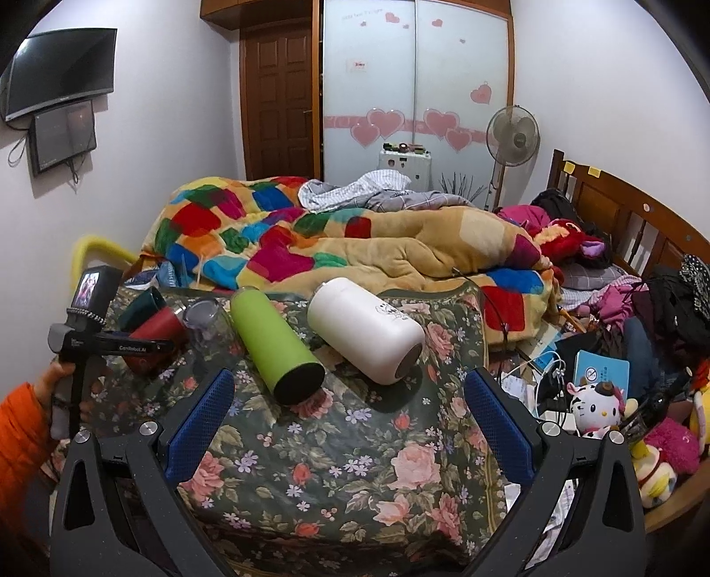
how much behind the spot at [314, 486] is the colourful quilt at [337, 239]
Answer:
About 0.558 metres.
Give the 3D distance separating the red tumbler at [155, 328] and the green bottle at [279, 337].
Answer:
About 0.200 metres.
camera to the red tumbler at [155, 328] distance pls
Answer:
About 0.327 metres.
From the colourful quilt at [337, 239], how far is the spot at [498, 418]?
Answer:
About 0.737 metres.
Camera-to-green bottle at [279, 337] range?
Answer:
About 0.309 metres.
